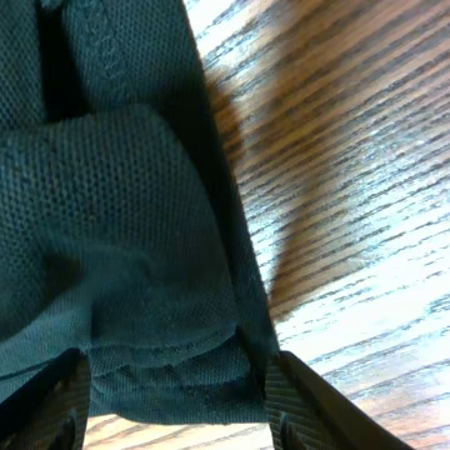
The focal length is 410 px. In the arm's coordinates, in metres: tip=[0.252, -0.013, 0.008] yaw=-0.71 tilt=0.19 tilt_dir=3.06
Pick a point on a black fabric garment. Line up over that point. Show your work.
Black fabric garment: at (11, 216)
Spot straight below the gripper: (180, 350)
Offset right in the picture ≈ -0.028 m
Offset up in the picture ≈ 0.043 m
Picture right, in the arm's axes = (cos(yaw), sin(yaw)) = (cos(-0.71), sin(-0.71)) = (0.758, -0.652)
Picture up, in the arm's axes = (-sin(yaw), cos(yaw)) = (0.652, 0.758)
Move = offset right × picture right + offset up × picture up = -0.028 × (0.758, -0.652) + 0.043 × (0.652, 0.758) = (0.007, 0.051) m
Goal = tip + move = (0.252, -0.013) + (0.007, 0.051) = (0.259, 0.038) m
Length of the move = √(0.007² + 0.051²) = 0.051 m
Already lined up (within 0.02 m)? 0.051 ≥ 0.02, so no
